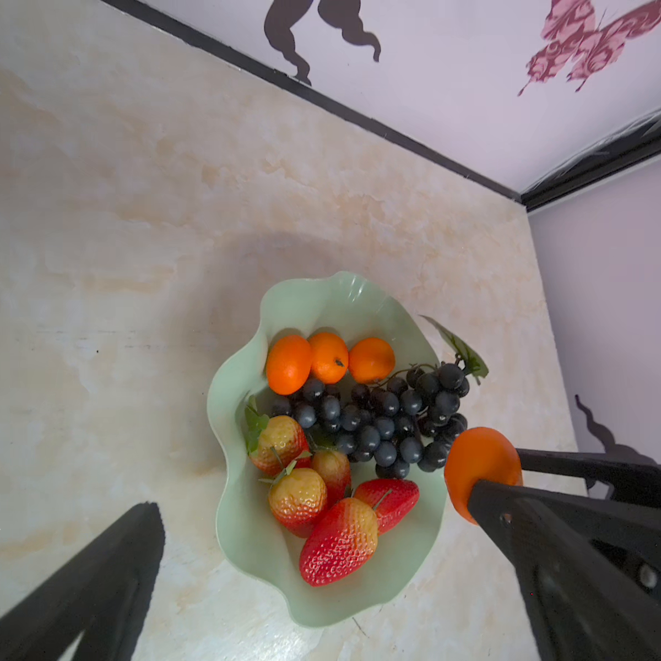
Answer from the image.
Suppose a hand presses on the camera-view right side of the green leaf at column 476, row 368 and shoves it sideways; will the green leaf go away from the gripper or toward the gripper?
toward the gripper
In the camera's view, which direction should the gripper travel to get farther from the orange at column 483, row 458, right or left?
left
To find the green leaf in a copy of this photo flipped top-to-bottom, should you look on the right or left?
right
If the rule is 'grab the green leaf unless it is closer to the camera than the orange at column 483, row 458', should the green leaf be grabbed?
yes
